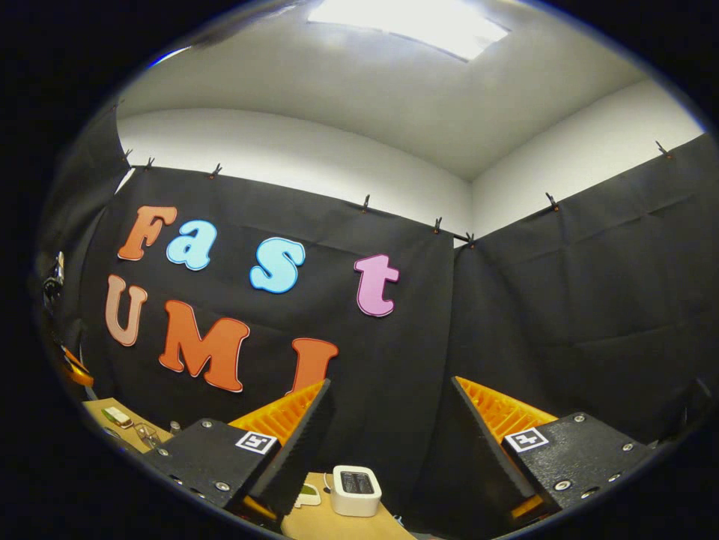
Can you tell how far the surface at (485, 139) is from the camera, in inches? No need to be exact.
65 inches, roughly.

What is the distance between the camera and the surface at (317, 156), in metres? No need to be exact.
1.92 metres from the camera.

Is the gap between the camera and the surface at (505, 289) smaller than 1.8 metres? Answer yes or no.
Yes.

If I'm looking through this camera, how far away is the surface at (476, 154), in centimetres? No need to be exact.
Maybe 189 centimetres.

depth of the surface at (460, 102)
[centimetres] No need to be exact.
About 138 centimetres.

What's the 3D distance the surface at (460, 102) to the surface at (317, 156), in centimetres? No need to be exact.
My estimate is 137 centimetres.

